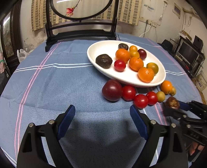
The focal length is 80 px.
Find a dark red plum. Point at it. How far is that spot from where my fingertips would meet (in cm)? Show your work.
Where the fingertips would meet: at (102, 105), depth ≈ 13.1 cm
Dark red plum: at (112, 90), depth ≈ 13.4 cm
Ahead = object depth - fingertip depth = 13.4 - 13.1 = 0.3 cm
Right of the fingertips ≈ 1.7 cm
Down from the fingertips ≈ -2.6 cm
Straight-line distance = √(ahead² + right² + down²) = √(0.3² + 1.7² + (-2.6)²) = 3.1 cm
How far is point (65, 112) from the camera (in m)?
0.088
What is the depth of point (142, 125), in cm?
7.0
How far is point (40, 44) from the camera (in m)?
0.341
